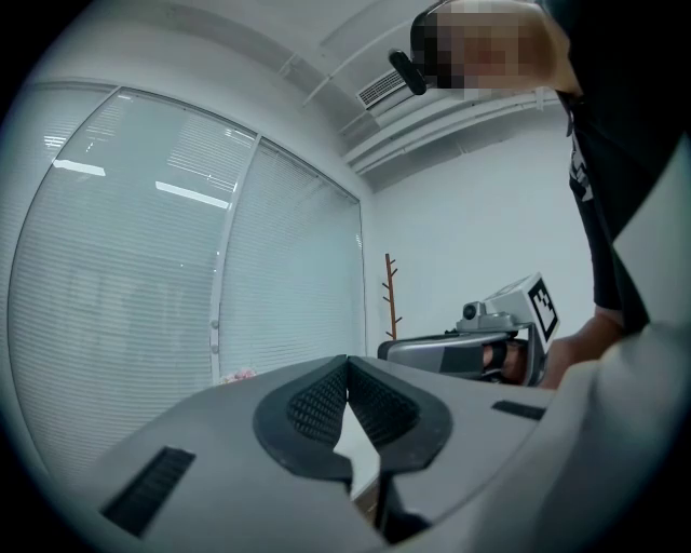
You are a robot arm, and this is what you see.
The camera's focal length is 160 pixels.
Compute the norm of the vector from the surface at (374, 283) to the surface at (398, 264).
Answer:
305 mm.
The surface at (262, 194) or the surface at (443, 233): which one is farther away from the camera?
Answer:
The surface at (443, 233).
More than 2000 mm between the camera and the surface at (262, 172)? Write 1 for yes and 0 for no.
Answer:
0
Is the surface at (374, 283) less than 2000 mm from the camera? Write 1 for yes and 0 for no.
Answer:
1
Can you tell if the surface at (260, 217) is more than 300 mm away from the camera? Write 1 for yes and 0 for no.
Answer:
1
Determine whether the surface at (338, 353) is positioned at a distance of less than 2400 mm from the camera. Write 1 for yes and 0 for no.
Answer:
1
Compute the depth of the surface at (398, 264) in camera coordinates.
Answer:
1520 mm.
